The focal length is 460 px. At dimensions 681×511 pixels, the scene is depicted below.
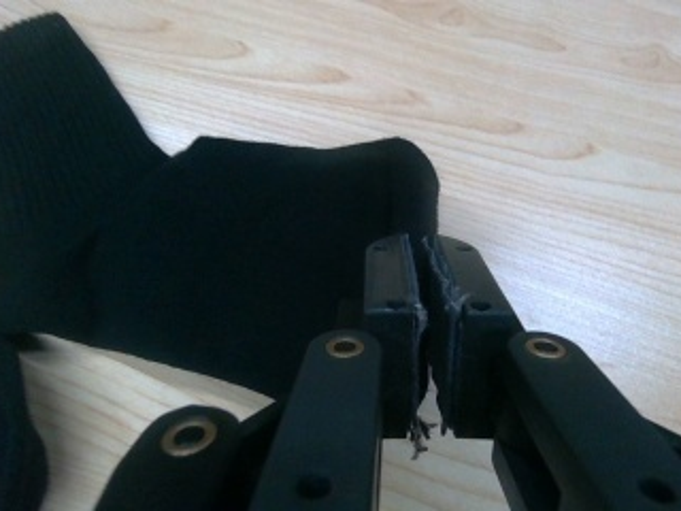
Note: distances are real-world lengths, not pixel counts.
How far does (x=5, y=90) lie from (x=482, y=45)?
0.716ft

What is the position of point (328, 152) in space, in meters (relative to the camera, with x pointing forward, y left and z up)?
(0.195, 0.005, 0.043)

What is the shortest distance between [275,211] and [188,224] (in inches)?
1.32

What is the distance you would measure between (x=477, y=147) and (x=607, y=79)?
8.1 cm

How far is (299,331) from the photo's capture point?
0.166 meters

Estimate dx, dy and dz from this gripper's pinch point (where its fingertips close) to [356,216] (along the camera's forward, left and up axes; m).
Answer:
(0.070, 0.010, 0.022)

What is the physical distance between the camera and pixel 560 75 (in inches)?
8.55

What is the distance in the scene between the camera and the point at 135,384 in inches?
6.37

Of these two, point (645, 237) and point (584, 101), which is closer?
point (645, 237)

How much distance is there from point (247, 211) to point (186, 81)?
7.8 cm

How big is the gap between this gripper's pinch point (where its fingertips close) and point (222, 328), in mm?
82

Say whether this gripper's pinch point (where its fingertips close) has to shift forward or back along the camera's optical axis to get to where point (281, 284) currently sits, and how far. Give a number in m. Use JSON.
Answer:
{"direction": "forward", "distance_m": 0.061}

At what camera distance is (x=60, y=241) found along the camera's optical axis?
179mm

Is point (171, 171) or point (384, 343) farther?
point (171, 171)

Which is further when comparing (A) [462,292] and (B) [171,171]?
(B) [171,171]

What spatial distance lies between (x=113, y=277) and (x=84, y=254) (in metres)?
0.015

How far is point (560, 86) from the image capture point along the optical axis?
21.4 centimetres

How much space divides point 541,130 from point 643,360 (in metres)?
0.106

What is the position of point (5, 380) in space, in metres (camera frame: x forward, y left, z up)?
(0.153, 0.106, -0.039)

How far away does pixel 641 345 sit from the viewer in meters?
0.164

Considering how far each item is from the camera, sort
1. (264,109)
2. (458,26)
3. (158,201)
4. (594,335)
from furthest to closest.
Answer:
1. (458,26)
2. (264,109)
3. (158,201)
4. (594,335)

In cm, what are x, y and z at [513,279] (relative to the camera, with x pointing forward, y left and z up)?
(17.5, -6.7, -0.9)

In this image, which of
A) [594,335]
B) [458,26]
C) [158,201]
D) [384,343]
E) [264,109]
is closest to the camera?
[384,343]

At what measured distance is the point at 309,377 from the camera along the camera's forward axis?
66 millimetres

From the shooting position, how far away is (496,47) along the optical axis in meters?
0.225

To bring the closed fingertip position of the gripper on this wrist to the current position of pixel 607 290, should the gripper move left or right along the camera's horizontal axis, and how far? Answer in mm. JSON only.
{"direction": "right", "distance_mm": 87}

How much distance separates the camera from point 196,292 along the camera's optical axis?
0.172 meters
